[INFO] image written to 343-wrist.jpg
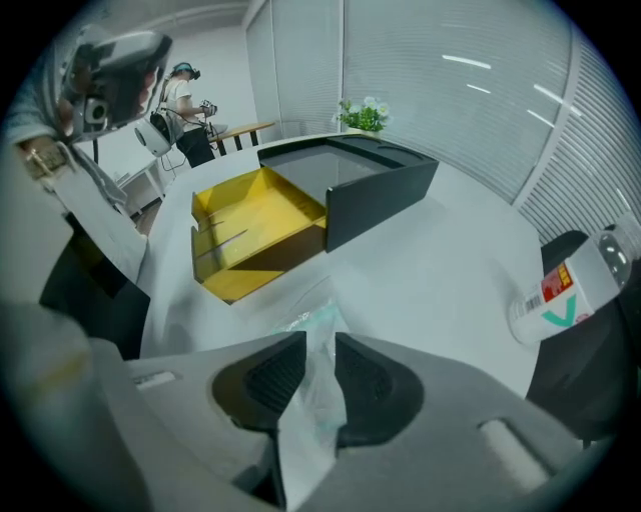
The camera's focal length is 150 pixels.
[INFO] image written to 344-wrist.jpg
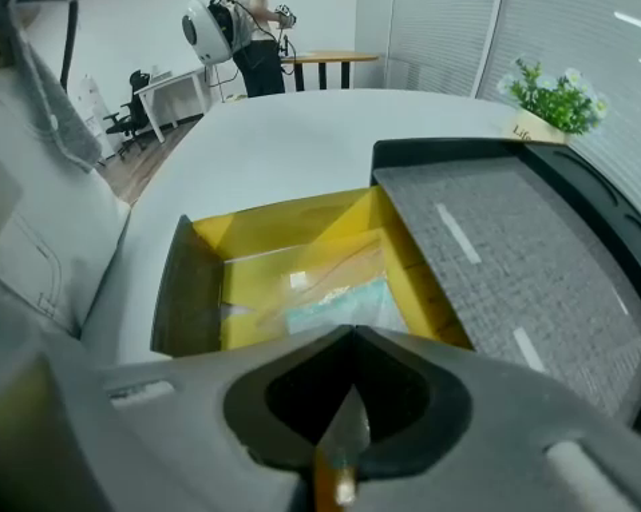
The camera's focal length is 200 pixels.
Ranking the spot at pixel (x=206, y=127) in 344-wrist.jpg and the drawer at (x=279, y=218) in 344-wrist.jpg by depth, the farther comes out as the spot at pixel (x=206, y=127) in 344-wrist.jpg.
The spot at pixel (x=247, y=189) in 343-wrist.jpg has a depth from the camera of 244 mm.
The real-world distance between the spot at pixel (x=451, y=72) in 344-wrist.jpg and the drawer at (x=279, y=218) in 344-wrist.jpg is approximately 1253 mm.
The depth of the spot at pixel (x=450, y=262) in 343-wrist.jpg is 168 mm.
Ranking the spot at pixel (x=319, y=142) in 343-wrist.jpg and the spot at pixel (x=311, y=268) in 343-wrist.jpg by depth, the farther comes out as the spot at pixel (x=319, y=142) in 343-wrist.jpg.
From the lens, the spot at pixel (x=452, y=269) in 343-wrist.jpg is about 161 mm away.
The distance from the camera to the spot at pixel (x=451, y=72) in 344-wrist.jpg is 646 mm.
